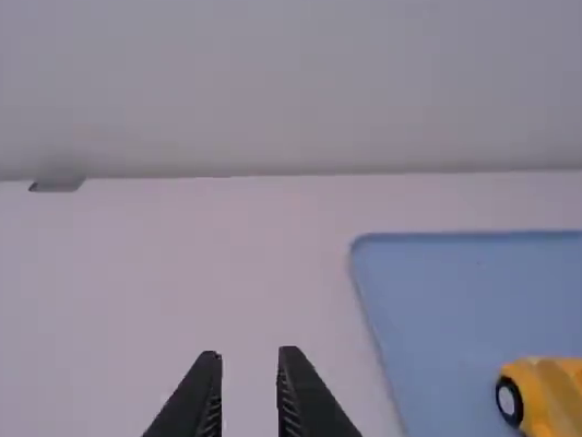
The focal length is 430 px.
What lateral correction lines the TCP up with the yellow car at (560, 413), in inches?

right by 6.9 inches

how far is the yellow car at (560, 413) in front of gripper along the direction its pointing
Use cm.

approx. 9.7 centimeters

